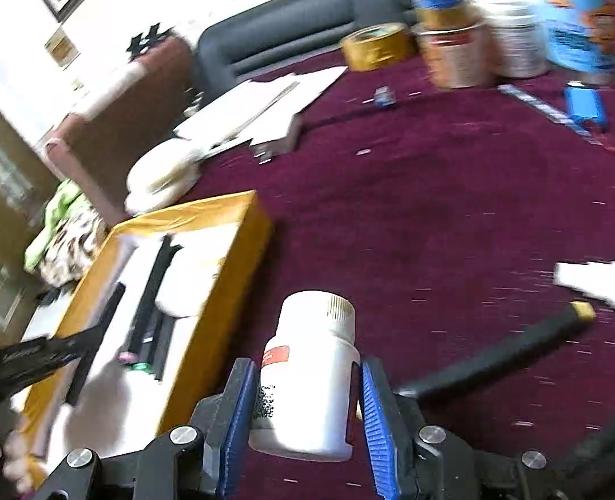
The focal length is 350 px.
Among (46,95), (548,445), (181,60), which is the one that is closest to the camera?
(548,445)

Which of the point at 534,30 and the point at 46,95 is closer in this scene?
the point at 534,30

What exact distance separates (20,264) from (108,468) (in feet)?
10.833

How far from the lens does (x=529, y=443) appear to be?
0.139 metres

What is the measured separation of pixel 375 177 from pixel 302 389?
0.267 metres

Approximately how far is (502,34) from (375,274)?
1.127 feet

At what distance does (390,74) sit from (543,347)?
1.457 feet

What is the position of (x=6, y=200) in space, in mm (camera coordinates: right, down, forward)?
(-2588, -501, 2194)

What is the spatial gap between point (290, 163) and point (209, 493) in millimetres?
384

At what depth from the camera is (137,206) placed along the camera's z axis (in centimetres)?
47.9

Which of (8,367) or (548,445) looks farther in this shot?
(8,367)

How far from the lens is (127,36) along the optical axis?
1662 millimetres

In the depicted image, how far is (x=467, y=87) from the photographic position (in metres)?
0.368

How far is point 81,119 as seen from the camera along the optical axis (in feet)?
3.695

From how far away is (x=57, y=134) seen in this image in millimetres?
1062

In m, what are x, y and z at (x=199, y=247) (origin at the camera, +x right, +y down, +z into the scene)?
(-0.113, -0.003, 0.357)

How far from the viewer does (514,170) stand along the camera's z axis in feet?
0.873

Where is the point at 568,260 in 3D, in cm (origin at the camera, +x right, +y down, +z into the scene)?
(18.1, 0.3, 19.5)

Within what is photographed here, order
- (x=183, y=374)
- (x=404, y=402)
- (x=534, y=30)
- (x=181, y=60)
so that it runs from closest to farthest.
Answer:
(x=404, y=402), (x=183, y=374), (x=534, y=30), (x=181, y=60)

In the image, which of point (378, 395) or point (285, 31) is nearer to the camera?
point (378, 395)

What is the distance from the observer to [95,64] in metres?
1.827

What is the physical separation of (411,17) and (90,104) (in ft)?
4.376

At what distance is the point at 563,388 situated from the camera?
0.149 m
